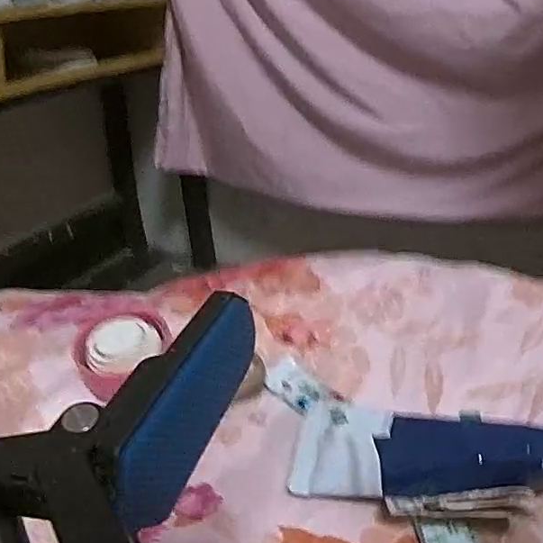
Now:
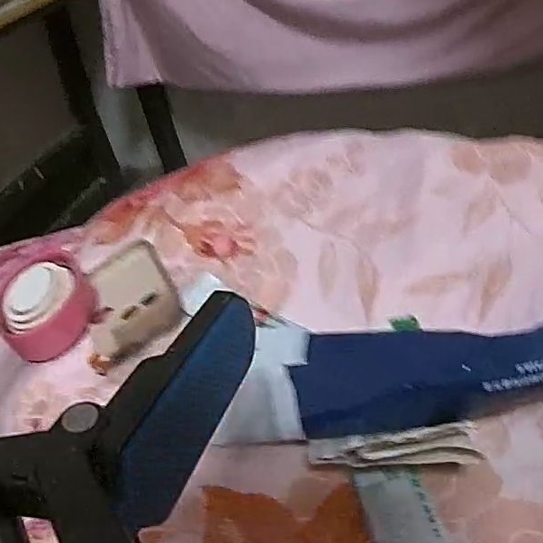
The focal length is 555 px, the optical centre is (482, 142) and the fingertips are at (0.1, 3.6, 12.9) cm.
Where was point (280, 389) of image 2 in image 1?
[365, 455]
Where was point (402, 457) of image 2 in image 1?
[464, 515]
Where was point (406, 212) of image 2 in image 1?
[470, 332]
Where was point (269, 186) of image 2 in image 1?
[347, 294]
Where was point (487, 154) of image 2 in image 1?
[542, 292]
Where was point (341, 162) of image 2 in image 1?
[412, 283]
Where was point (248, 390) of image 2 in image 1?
[332, 451]
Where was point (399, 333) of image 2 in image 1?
[464, 422]
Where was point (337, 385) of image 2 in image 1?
[414, 455]
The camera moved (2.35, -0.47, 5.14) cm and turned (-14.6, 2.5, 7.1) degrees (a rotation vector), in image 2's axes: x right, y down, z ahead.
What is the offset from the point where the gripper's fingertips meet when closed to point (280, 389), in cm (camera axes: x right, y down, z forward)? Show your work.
Same point in image 1: (365, 455)
Lens distortion: too large to triangulate
Depth ≈ 15.5 cm
Right of the camera ≈ -6.4 cm
Down from the camera ≈ 7.8 cm
Offset = (right, down, depth) - fingertips = (-6.4, 7.8, 15.5) - (0.1, 3.6, 12.9) = (-6.5, 4.2, 2.6) cm
Between the fingers? no
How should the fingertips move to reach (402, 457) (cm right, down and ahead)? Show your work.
Same point in image 1: (464, 515)
Lens distortion: too large to triangulate
Depth ≈ 14.6 cm
Right of the camera ≈ -2.4 cm
Down from the camera ≈ 9.5 cm
Offset = (right, down, depth) - fingertips = (-2.4, 9.5, 14.6) - (0.1, 3.6, 12.9) = (-2.5, 5.9, 1.7) cm
Between the fingers? no
